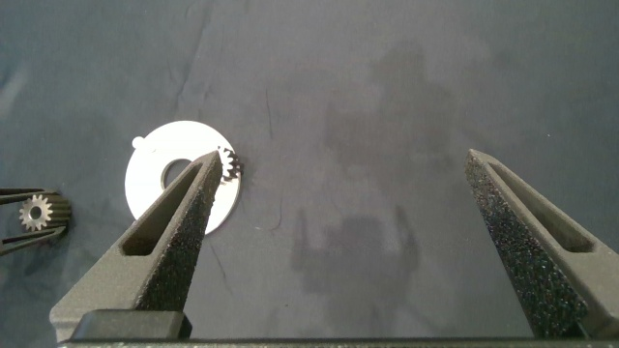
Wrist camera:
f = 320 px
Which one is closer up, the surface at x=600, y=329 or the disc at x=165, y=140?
The surface at x=600, y=329.

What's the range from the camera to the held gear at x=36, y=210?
About 37.0 cm.

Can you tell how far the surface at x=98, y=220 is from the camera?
About 37.7 cm.

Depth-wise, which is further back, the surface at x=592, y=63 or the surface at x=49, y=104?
The surface at x=49, y=104.

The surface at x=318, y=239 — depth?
About 34.2 cm.

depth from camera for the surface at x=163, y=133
About 37.3 cm.

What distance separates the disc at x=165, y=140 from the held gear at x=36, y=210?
About 17.4 cm.

